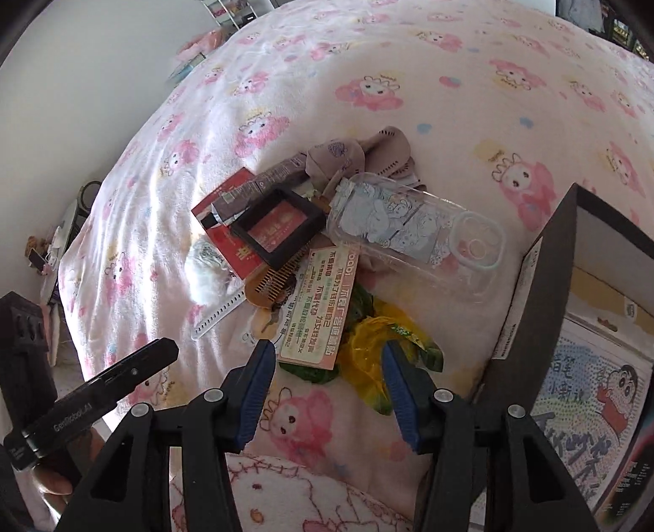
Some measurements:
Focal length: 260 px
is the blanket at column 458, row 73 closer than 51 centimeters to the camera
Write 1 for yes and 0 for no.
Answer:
1
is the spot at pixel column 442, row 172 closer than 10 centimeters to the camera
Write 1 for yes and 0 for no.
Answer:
0
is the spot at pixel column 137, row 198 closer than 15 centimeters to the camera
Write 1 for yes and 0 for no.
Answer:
0
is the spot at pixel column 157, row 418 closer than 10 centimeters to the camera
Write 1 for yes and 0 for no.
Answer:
1
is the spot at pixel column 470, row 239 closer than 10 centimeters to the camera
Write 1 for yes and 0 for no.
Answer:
0
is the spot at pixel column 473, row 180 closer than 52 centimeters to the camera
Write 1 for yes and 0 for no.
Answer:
1
